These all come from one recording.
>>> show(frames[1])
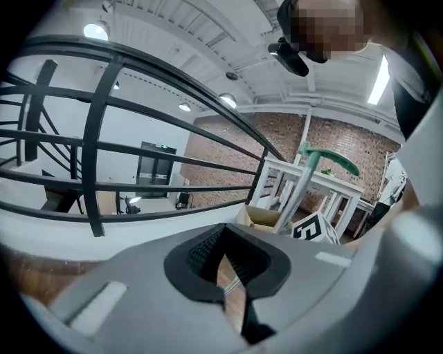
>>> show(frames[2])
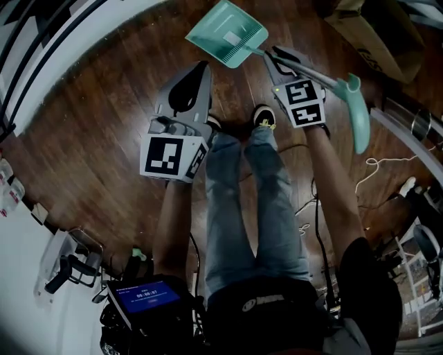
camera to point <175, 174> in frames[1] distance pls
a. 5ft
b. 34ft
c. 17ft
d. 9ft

c

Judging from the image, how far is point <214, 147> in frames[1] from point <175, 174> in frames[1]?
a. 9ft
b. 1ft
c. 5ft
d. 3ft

a

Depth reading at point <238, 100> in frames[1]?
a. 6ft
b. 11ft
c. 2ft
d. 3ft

b

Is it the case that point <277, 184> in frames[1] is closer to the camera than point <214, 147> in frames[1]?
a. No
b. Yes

b

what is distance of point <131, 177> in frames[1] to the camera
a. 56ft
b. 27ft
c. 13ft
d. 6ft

c

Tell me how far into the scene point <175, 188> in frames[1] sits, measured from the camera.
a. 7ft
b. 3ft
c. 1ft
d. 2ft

d

